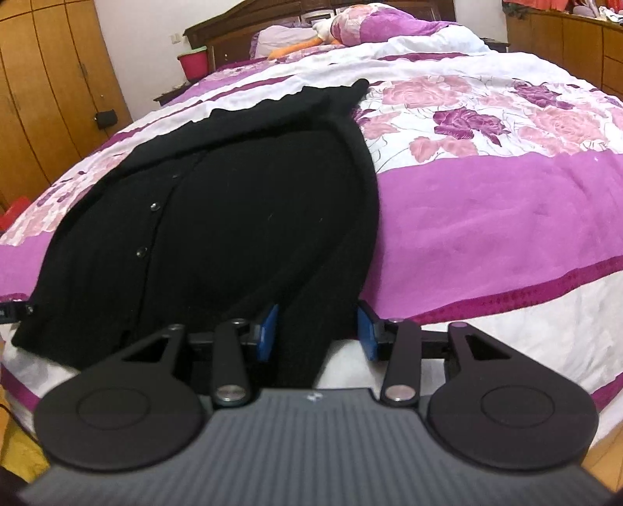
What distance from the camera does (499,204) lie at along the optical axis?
17.7 cm

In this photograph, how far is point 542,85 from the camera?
0.358 m

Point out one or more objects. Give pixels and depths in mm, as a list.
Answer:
- red bin [193, 62]: 1781 mm

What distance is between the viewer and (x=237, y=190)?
244mm

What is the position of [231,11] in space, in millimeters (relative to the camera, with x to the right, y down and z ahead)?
(-659, -1779, 1645)

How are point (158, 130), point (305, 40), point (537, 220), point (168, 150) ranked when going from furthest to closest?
point (305, 40), point (158, 130), point (168, 150), point (537, 220)

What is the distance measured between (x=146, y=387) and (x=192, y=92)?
5.046 ft

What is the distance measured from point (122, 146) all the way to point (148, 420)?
717mm

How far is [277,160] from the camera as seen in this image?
0.266 metres

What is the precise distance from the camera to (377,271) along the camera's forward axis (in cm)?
16.7

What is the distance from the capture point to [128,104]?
87.21 inches

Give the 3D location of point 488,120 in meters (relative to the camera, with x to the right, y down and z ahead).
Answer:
(0.193, -0.135, 0.261)

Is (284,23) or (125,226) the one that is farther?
(284,23)

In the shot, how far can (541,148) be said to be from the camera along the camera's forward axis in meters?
0.216

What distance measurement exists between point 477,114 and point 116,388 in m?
0.372

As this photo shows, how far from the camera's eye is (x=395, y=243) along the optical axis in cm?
17.6

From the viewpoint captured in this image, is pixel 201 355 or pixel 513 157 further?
pixel 513 157

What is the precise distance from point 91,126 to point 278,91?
2374mm
